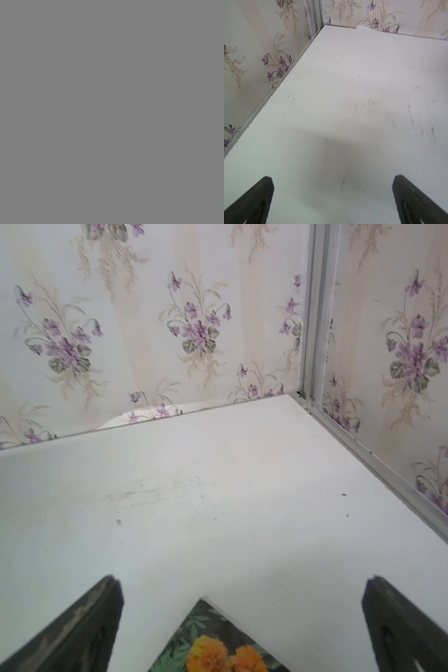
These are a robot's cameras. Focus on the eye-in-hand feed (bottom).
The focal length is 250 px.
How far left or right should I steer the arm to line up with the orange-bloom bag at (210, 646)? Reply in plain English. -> Best guess: 0.7 in left.
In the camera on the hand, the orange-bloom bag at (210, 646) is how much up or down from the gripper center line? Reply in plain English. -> Shift 4.1 in down to line up.
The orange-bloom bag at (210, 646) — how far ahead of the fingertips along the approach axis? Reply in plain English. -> About 1.4 in, forward only.
